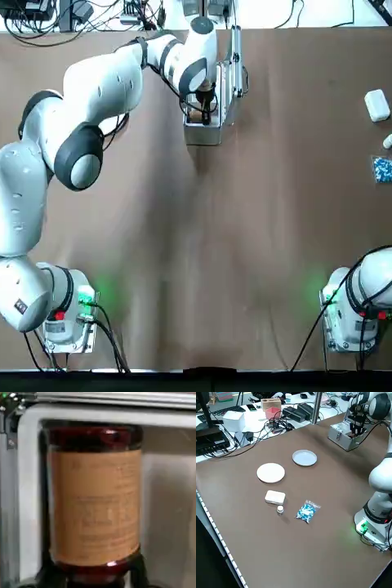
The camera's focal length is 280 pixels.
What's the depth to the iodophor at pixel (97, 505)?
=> I'd estimate 11.4 cm.
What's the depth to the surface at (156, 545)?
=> I'd estimate 16.1 cm.
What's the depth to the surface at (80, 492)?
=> I'd estimate 11.3 cm.
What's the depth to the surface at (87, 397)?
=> I'd estimate 11.0 cm.
